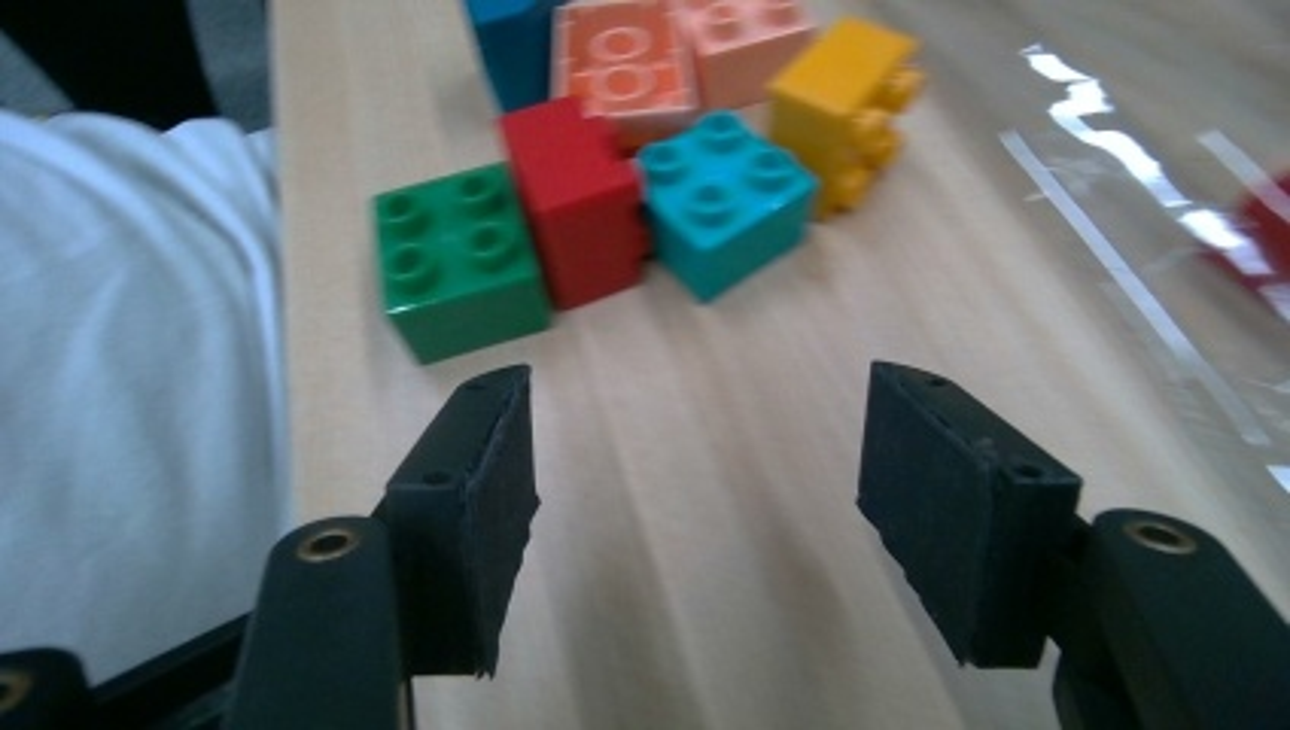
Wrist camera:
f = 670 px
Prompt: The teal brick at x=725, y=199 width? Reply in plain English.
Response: Measured across, the teal brick at x=725, y=199 comes to 3.3 cm.

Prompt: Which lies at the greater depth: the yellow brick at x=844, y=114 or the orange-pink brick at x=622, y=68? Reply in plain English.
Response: Between the yellow brick at x=844, y=114 and the orange-pink brick at x=622, y=68, the object deeper in the scene is the orange-pink brick.

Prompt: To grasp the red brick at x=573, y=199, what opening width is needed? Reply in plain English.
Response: The real-world width of the red brick at x=573, y=199 is close to 2.3 cm.

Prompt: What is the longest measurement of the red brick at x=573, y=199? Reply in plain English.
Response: The actual length of the red brick at x=573, y=199 is close to 4.3 cm.

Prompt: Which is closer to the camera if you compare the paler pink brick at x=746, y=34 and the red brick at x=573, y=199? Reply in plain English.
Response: Between the paler pink brick at x=746, y=34 and the red brick at x=573, y=199, the one closer to the camera is the red brick.

